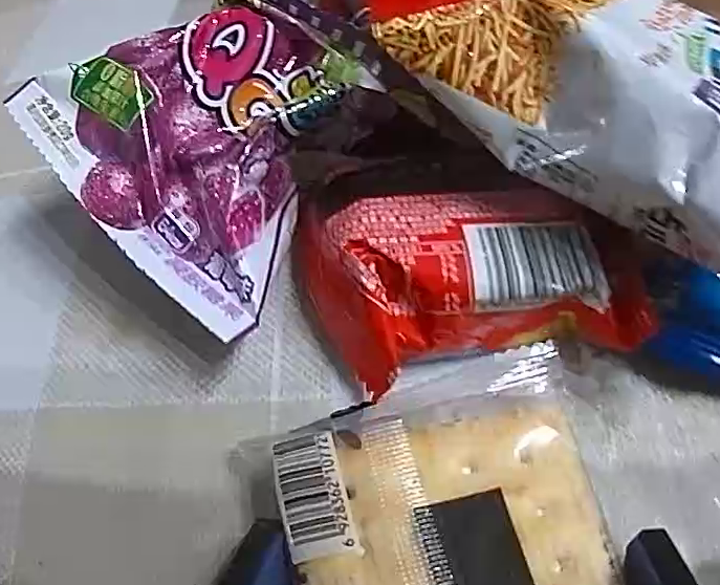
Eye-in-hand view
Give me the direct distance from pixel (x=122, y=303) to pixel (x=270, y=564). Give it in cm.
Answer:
10.2 centimetres
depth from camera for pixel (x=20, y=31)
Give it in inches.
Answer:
11.2 inches
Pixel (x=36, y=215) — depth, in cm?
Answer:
20.2 centimetres
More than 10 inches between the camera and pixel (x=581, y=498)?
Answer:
nope
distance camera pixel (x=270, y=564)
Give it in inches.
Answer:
3.9 inches
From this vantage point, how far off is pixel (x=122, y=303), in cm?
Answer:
17.6 centimetres
